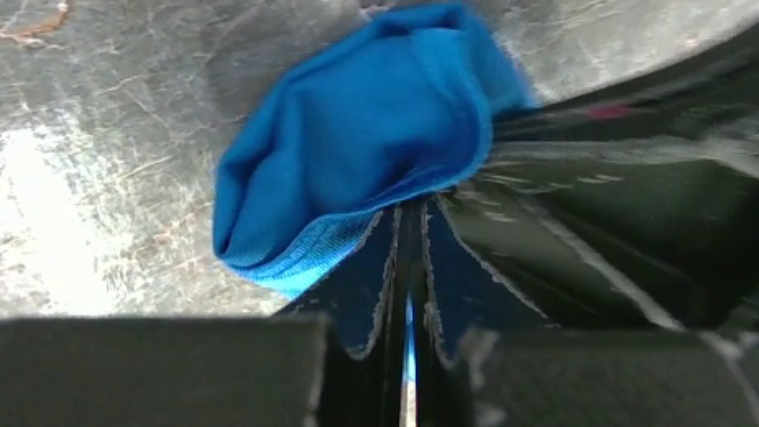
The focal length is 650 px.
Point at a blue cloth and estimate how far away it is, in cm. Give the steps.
Location: (378, 122)
Endpoints: (213, 238), (496, 42)
Apparent size = sqrt((496 - 213)**2 + (238 - 42)**2) = 344 px
Physical size ~ 7.3 cm
Depth = focal length * physical size / apparent size = 650 * 7.3 / 344 = 13.8 cm
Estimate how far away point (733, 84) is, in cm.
10.9
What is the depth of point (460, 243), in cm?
11.1
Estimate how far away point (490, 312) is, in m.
0.081
